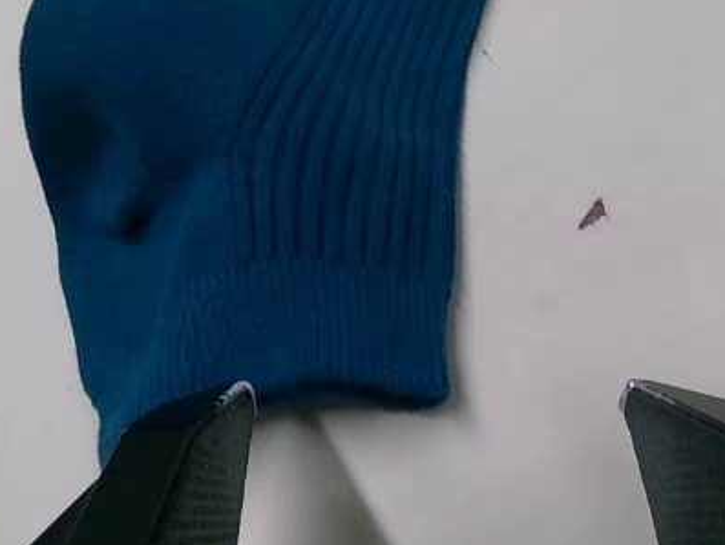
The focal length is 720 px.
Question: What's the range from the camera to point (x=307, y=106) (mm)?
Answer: 138 millimeters

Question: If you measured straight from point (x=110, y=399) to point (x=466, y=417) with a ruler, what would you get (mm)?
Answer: 64 millimeters

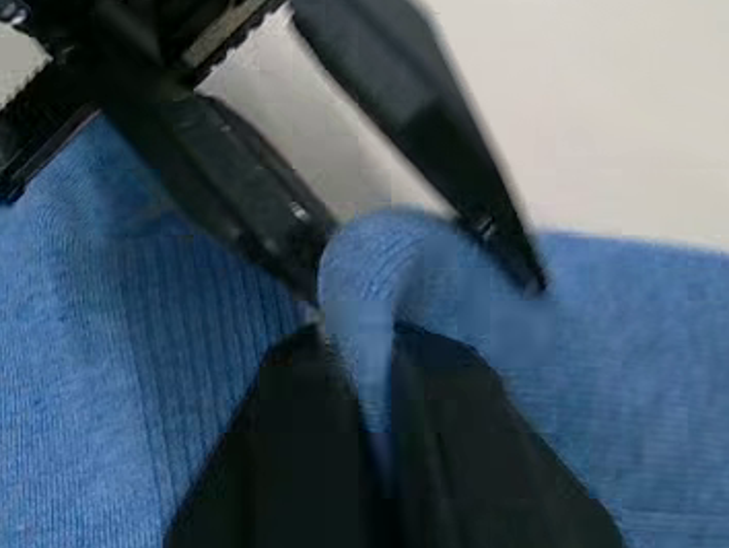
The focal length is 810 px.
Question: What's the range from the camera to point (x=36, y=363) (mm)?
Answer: 158 millimeters

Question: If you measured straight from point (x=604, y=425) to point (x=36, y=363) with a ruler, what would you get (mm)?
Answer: 108 millimeters

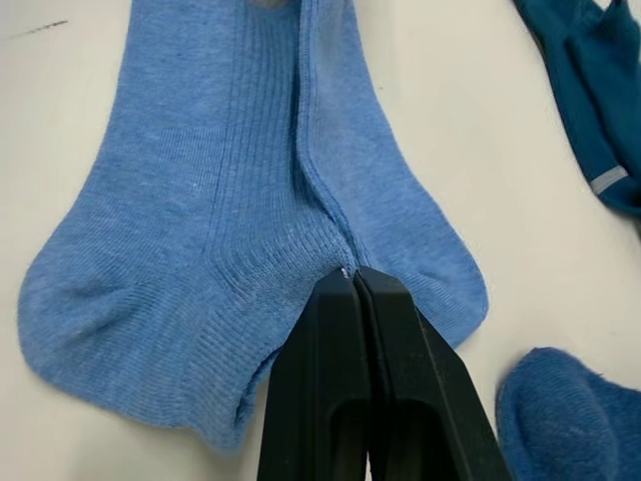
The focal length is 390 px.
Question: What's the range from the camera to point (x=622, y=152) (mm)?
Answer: 225 millimeters

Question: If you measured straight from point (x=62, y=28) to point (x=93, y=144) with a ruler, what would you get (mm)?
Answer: 48 millimeters

